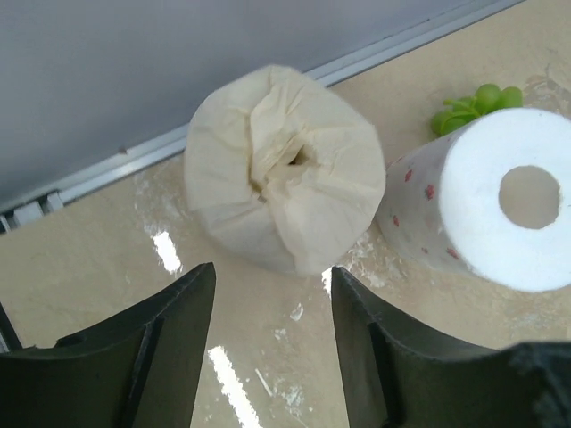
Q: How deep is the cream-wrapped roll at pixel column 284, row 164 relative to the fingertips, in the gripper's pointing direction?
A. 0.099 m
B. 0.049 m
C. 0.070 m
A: C
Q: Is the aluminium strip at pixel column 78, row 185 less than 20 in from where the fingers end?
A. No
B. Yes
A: B
